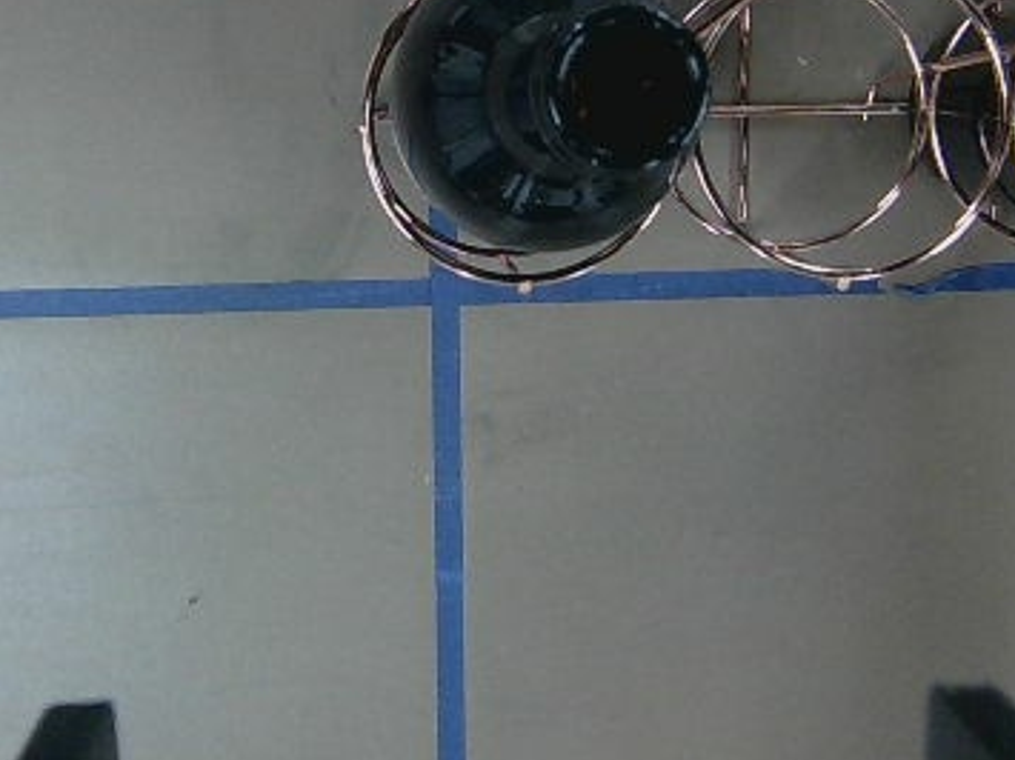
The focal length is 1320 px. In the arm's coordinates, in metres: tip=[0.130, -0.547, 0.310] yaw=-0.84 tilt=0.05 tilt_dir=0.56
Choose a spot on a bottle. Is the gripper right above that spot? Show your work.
Bottle: pixel (544, 75)
Going straight down, the gripper lands at: (444, 365)
Gap right in the image ≈ 0.010 m
Gap up in the image ≈ 0.081 m
Image right, in the arm's axes = (cos(yaw), sin(yaw)) = (cos(-0.84), sin(-0.84)) = (0.667, -0.745)
Image up, in the arm's axes = (-sin(yaw), cos(yaw)) = (0.745, 0.667)
Move = gap right · image right + gap up · image up = 0.010 · (0.667, -0.745) + 0.081 · (0.745, 0.667) = (0.067, 0.047) m
Goal = tip + move = (0.130, -0.547) + (0.067, 0.047) = (0.197, -0.500) m
Length of the move = √(0.067² + 0.047²) = 0.082 m
Lined up (within 0.02 m)? 0.082 ≥ 0.02, so no
